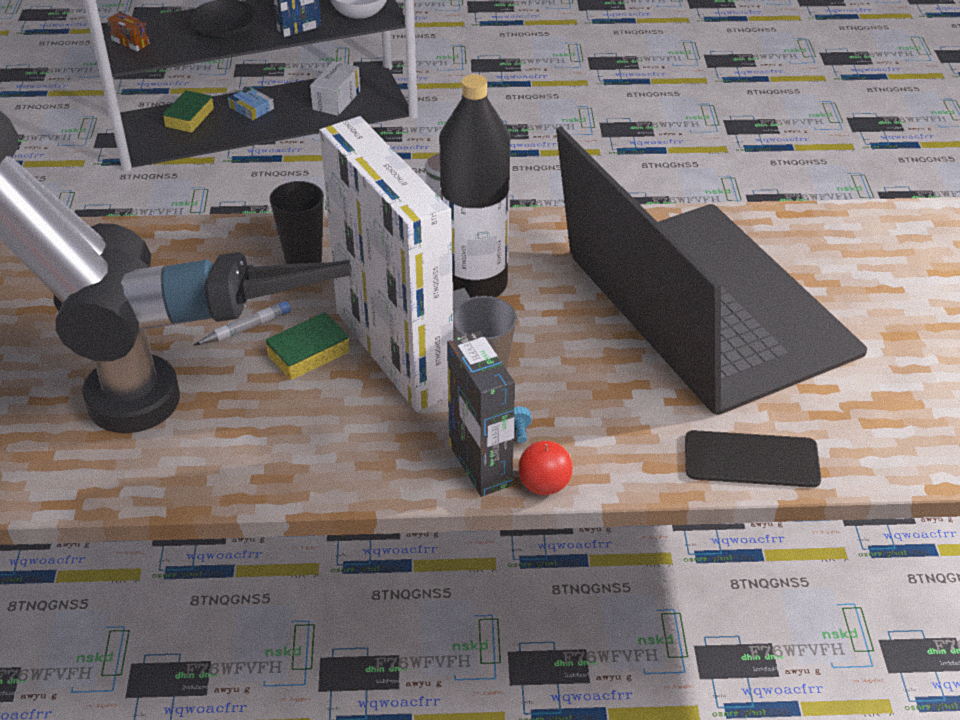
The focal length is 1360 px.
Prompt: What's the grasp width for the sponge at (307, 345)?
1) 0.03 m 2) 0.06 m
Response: 2)

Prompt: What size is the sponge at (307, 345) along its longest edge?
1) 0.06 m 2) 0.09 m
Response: 2)

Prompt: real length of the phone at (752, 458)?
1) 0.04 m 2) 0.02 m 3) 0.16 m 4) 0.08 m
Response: 3)

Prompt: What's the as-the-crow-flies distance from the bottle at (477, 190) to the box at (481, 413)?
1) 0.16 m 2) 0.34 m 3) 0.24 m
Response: 2)

